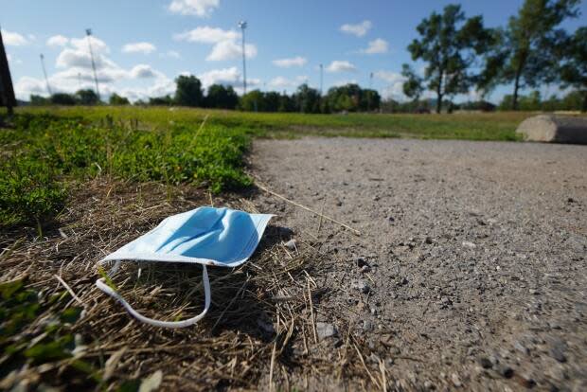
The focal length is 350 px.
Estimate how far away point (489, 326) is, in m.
0.279
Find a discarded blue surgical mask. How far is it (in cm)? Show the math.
Pixel: (192, 248)
Opposite edges: (97, 286), (272, 216)
Size in pixels = √((272 − 97)² + (286 − 216)²) = 188 px
True size ≈ 17.2 cm
Depth = focal length × true size ÷ size in pixels = 350 × 17.2 ÷ 188 = 32.0 cm
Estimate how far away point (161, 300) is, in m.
0.281
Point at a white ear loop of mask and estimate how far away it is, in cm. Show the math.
Pixel: (151, 320)
Opposite edges: (96, 285), (207, 309)
Size in pixels = √((207 − 96)² + (309 − 285)²) = 114 px
True size ≈ 8.8 cm
Depth = focal length × true size ÷ size in pixels = 350 × 8.8 ÷ 114 = 27.0 cm
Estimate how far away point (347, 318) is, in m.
0.286
